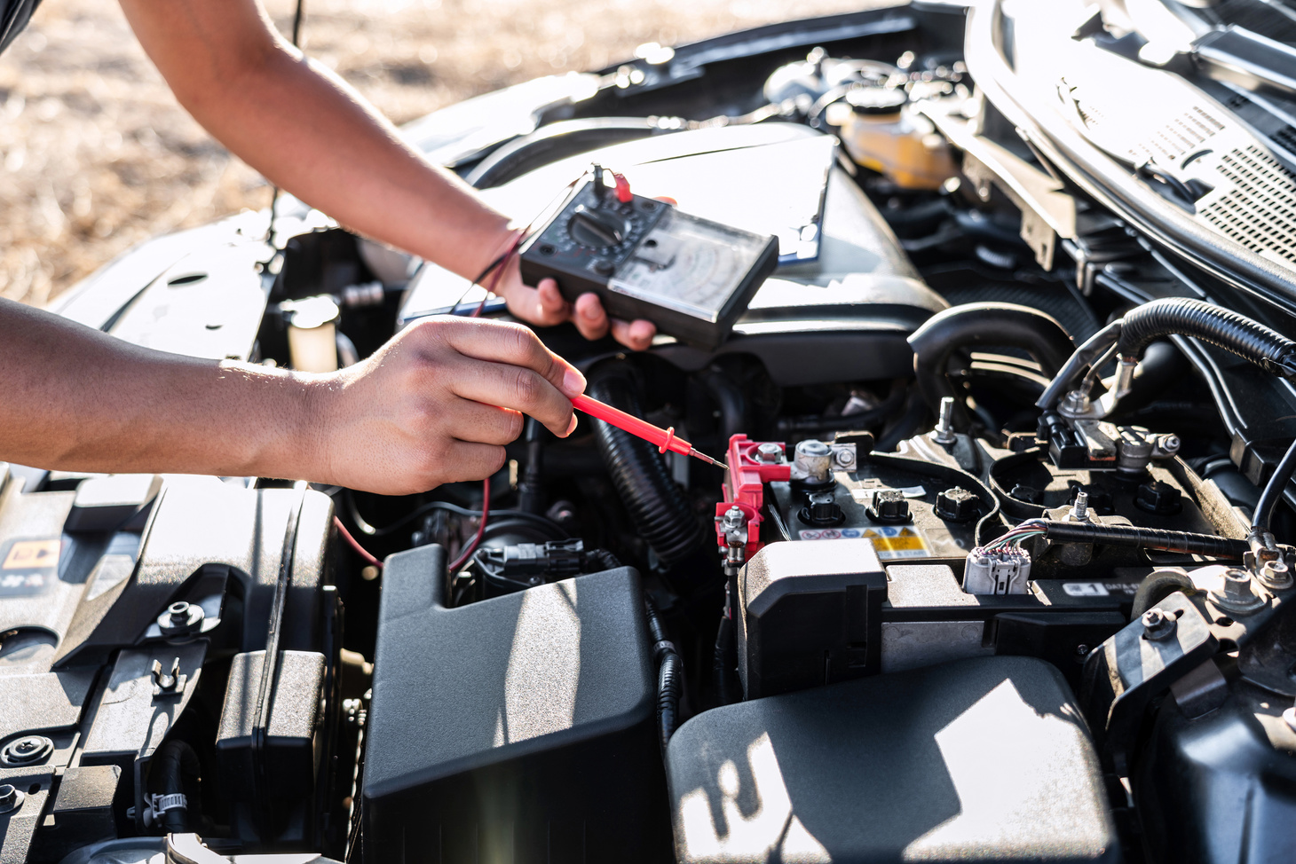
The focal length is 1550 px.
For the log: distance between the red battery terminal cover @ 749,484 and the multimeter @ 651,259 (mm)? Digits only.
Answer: 222
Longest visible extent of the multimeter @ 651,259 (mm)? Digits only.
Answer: 138
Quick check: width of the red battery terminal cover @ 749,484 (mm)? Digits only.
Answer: 33
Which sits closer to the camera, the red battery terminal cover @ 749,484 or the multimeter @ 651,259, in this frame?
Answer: red battery terminal cover
